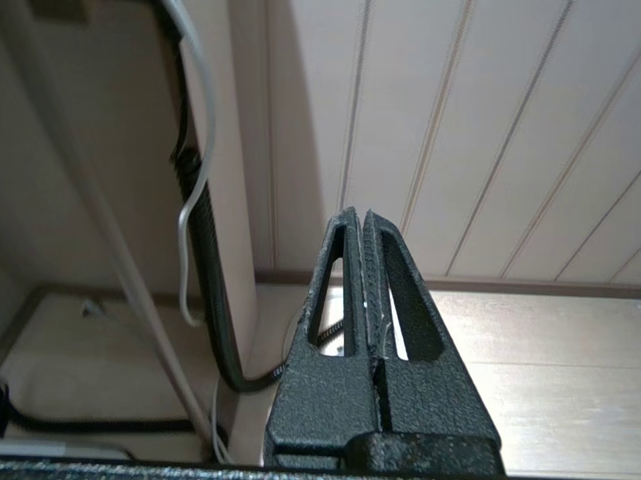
Pixel 615,225 sits 81.2 centimetres from the camera.
From where the picture was taken, pixel 597,104 is about 60.8 centimetres away.
Pixel 486,173 sits 72.4 centimetres from the camera.
From the lens, pixel 464,258 is about 91.4 centimetres away.
